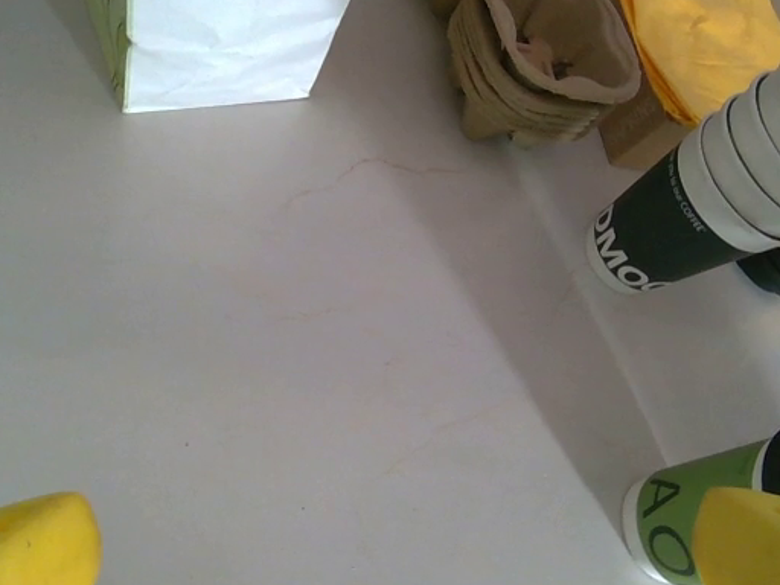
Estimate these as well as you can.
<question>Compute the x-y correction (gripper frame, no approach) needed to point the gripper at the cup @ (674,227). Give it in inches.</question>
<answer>right: 6.5 in, down: 1.6 in</answer>
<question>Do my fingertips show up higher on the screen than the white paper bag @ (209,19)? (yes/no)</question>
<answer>no</answer>
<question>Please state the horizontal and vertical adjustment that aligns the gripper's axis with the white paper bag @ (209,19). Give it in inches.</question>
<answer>left: 3.3 in, up: 2.7 in</answer>
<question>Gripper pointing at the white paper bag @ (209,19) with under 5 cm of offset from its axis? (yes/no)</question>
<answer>no</answer>
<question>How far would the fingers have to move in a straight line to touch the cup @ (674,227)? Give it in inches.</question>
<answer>approx. 12.5 in</answer>
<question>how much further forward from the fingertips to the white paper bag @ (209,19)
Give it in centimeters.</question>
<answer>approx. 23.0 cm</answer>
